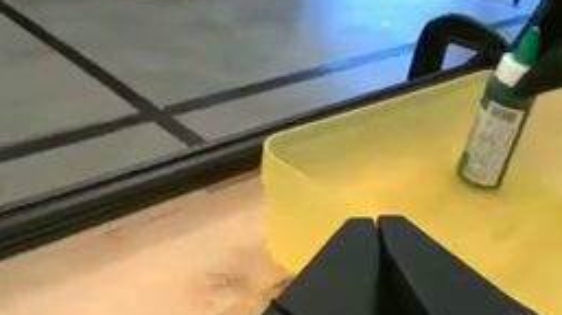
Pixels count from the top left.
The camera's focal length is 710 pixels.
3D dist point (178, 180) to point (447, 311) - 15.0 inches
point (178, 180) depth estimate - 17.5 inches
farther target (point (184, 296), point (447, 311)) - point (184, 296)
